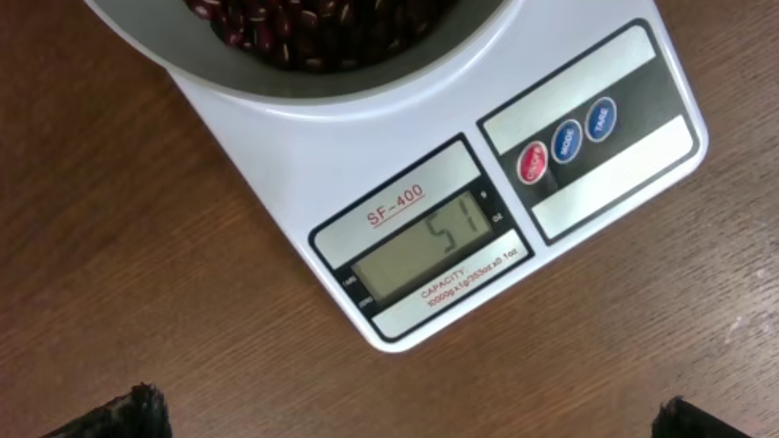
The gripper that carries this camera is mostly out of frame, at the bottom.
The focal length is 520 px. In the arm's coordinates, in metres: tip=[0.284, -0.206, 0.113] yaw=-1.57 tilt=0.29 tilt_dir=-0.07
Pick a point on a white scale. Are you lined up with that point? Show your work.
White scale: at (435, 182)
Spot straight below the gripper: (411, 283)
Gap right in the picture ≈ 0.008 m
Gap up in the picture ≈ 0.039 m
Picture right, in the arm's axes = (cos(yaw), sin(yaw)) = (cos(-1.57), sin(-1.57)) = (0.001, -1.000)
Picture up, in the arm's axes = (-sin(yaw), cos(yaw)) = (1.000, 0.001)
Move = gap right · picture right + gap up · picture up = 0.008 · (0.001, -1.000) + 0.039 · (1.000, 0.001) = (0.039, -0.008) m
Goal = tip + move = (0.284, -0.206) + (0.039, -0.008) = (0.323, -0.214) m
Length of the move = √(0.039² + (-0.008)²) = 0.040 m
Lined up (within 0.02 m)? 0.040 ≥ 0.02, so no
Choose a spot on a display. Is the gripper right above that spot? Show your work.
Display: at (427, 246)
Spot straight below the gripper: (411, 283)
Gap right in the picture ≈ 0.006 m
Gap up in the picture ≈ 0.015 m
Picture right, in the arm's axes = (cos(yaw), sin(yaw)) = (cos(-1.57), sin(-1.57)) = (0.001, -1.000)
Picture up, in the arm's axes = (-sin(yaw), cos(yaw)) = (1.000, 0.001)
Move = gap right · picture right + gap up · picture up = 0.006 · (0.001, -1.000) + 0.015 · (1.000, 0.001) = (0.015, -0.006) m
Goal = tip + move = (0.284, -0.206) + (0.015, -0.006) = (0.299, -0.212) m
Length of the move = √(0.015² + (-0.006)²) = 0.016 m
Lined up (within 0.02 m)? 0.016 < 0.02, so yes
